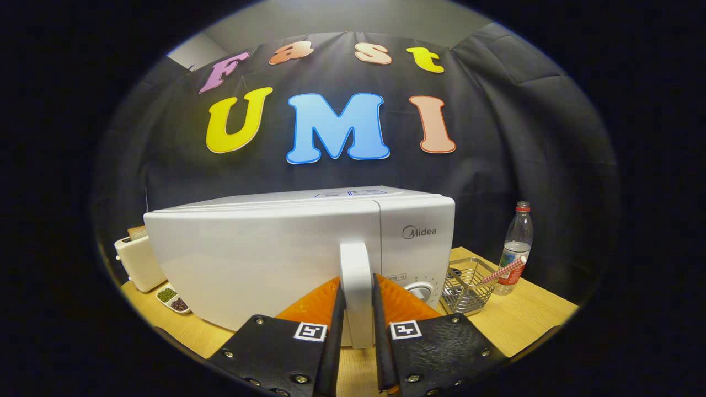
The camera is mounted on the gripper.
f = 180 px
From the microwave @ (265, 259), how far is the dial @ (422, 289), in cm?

Approximately 13.8 centimeters.

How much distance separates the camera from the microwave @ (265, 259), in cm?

Approximately 12.6 centimeters.

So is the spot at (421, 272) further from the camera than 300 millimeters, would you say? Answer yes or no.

No.

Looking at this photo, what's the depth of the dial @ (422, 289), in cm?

Approximately 14.0 centimeters.

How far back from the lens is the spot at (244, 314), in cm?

Approximately 13.1 centimeters.

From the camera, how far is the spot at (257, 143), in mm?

Approximately 526 millimeters.

